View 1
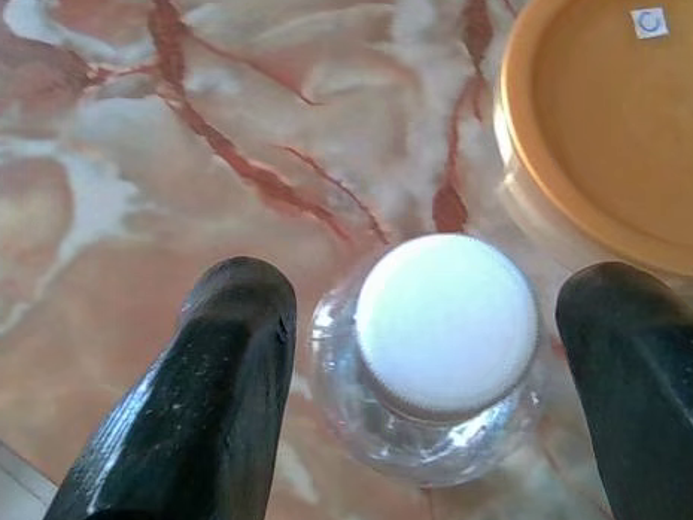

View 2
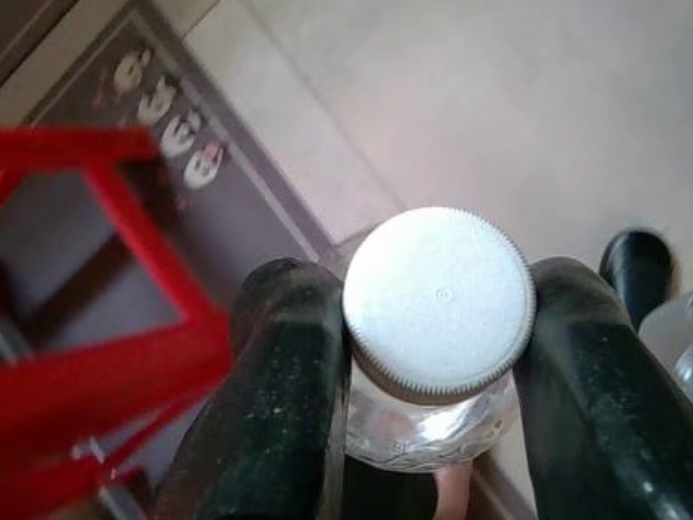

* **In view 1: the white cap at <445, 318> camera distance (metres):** 0.086
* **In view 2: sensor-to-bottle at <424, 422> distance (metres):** 0.106
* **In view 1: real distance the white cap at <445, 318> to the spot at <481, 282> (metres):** 0.008
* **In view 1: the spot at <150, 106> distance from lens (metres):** 0.258
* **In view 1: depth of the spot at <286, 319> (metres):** 0.101
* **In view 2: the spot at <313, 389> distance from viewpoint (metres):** 0.065
